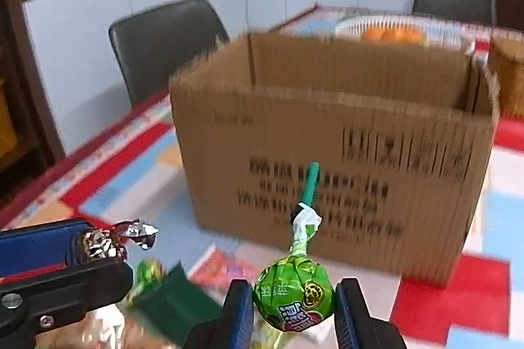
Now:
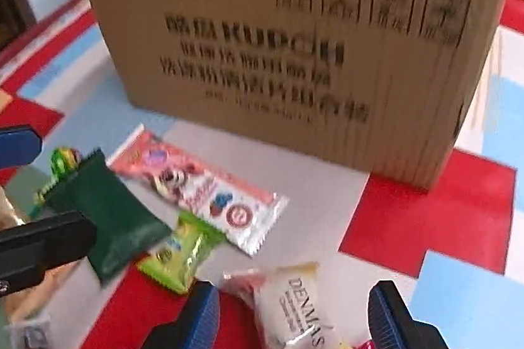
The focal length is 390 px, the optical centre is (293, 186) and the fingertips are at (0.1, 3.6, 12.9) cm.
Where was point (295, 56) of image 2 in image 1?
[352, 193]
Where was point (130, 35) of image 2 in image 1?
[213, 172]
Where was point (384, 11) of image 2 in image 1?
[416, 161]
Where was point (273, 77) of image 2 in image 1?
[333, 209]
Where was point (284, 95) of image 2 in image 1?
[339, 222]
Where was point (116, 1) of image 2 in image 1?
[206, 144]
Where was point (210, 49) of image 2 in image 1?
[285, 187]
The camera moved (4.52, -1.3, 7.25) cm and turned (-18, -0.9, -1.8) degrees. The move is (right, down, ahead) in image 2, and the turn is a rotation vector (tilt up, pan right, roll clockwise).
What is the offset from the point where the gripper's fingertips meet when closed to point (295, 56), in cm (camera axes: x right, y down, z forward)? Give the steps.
Same point in image 1: (352, 193)
Lens distortion: small
With the camera's turn undone = (352, 193) rotated by (18, 0.9, 1.8) degrees = (363, 69)
Disparity in x = 363 - 295 = 68 px
Pixels from centre = 363 - 293 = 70 px
Depth = (focal length × move right - pixels from centre × move ahead) / disparity = (390 × 4.52 - 70 × 7.25) / 68 = (1762.8 - 507.5) / 68 = 1255.3 / 68 = 18.5 cm
Right of the camera ≈ 0.1 cm
Down from the camera ≈ -6.4 cm
From the fingertips = (right, down, depth) - fingertips = (0.1, -6.4, 18.5) - (0.1, 3.6, 12.9) = (0.0, -10.0, 5.6) cm
Would closing now pinch that exact spot? no
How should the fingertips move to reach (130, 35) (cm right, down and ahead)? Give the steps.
Same point in image 1: (213, 172)
Lens distortion: too large to triangulate
Depth ≈ 21.5 cm
Right of the camera ≈ -10.2 cm
Down from the camera ≈ -9.5 cm
From the fingertips = (right, down, depth) - fingertips = (-10.2, -9.5, 21.5) - (0.1, 3.6, 12.9) = (-10.3, -13.1, 8.6) cm
Would closing now pinch that exact spot? no
